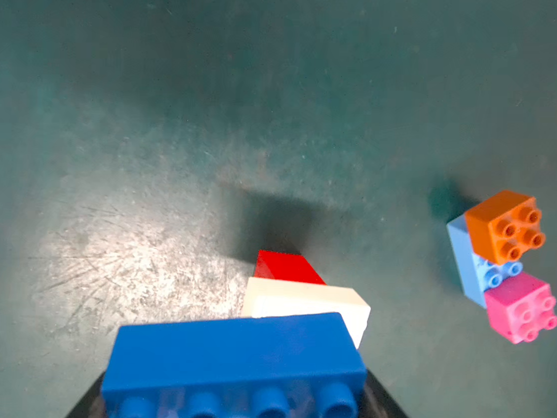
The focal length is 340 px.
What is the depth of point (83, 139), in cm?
18.4
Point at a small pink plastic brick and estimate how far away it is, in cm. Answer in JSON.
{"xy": [520, 303], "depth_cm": 21.0}
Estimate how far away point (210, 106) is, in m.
0.19
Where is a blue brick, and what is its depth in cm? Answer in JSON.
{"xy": [217, 393], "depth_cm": 7.8}
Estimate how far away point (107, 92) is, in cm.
18.0
